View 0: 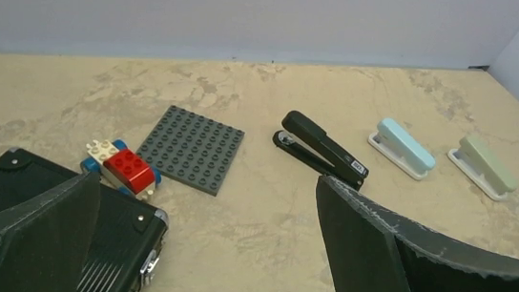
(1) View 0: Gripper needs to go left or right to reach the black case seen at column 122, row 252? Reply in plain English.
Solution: Left, that's it.
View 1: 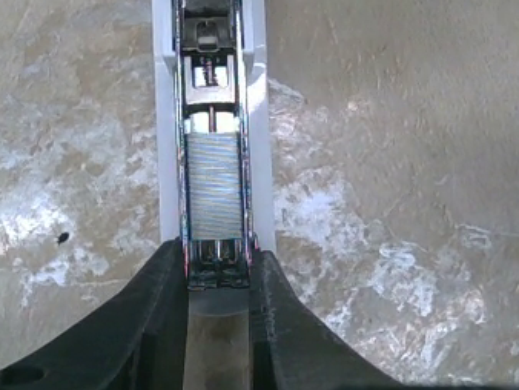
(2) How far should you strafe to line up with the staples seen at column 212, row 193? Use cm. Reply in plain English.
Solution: Roughly 0.1 cm to the left for the staples seen at column 212, row 193.
